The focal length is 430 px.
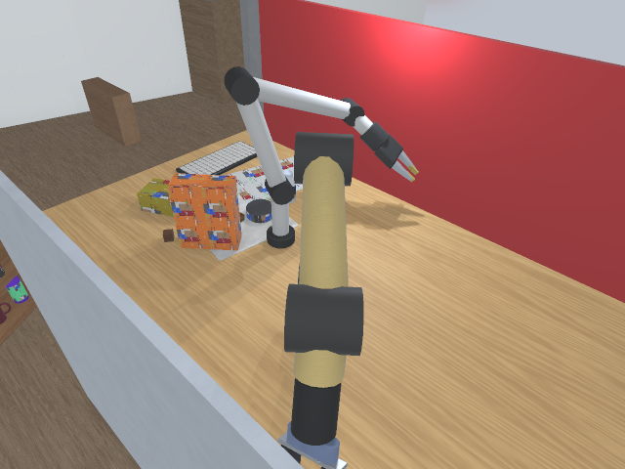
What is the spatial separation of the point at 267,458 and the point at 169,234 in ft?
2.877

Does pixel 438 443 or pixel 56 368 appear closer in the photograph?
pixel 438 443

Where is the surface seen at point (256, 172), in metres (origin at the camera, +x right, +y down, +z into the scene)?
(-0.199, -0.219, 1.505)

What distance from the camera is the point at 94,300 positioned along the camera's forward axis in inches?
25.63

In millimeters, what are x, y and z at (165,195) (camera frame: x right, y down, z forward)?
(-436, -114, 1262)

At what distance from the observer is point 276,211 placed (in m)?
1.123

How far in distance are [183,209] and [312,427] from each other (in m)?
0.743

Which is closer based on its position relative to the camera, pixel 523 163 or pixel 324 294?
pixel 324 294

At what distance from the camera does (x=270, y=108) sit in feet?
5.850

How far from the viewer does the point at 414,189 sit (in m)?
1.465

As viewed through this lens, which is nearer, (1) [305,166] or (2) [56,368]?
(1) [305,166]

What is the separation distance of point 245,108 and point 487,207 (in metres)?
0.807

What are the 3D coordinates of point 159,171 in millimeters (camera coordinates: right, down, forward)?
(-538, -222, 1499)

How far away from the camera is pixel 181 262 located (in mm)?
1134

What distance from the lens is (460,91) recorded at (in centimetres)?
120.1

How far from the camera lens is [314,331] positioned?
46.6cm

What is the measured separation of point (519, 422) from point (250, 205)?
87.1 centimetres

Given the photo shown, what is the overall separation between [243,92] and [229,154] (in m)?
0.706

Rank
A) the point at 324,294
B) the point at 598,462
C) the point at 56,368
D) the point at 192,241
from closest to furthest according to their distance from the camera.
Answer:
the point at 324,294 → the point at 598,462 → the point at 192,241 → the point at 56,368

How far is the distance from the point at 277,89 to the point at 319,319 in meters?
0.656

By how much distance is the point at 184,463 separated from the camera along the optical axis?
78.3 centimetres

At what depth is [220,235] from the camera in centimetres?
114.3

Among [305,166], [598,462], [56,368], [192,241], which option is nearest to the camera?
[305,166]
